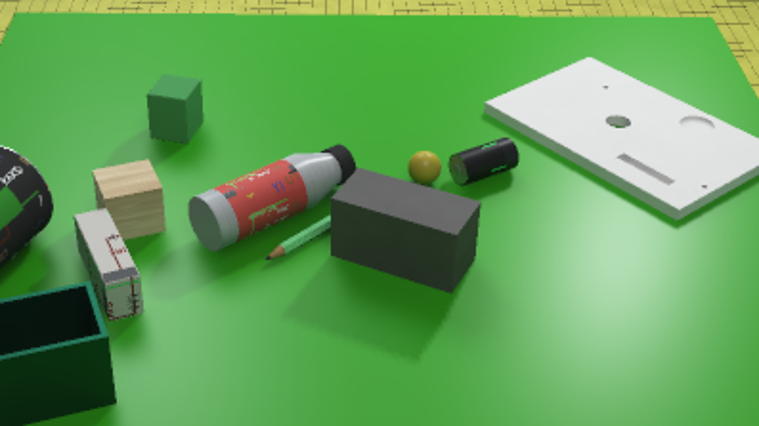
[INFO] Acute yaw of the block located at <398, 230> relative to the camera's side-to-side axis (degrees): 25
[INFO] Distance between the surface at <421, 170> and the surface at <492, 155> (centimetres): 6
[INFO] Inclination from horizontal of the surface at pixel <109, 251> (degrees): 0
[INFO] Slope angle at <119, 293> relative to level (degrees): 90
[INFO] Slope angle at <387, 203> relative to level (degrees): 1
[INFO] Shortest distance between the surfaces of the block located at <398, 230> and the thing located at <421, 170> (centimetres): 6
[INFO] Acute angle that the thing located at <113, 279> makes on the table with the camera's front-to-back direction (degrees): 27
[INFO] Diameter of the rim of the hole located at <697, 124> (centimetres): 3
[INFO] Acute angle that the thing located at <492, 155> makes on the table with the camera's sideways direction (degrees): 33
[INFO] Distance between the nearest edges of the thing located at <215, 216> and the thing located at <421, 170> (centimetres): 4
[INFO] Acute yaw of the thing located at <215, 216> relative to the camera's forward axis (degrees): 47
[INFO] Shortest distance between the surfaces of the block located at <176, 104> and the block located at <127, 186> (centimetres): 9
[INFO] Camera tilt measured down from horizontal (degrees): 35
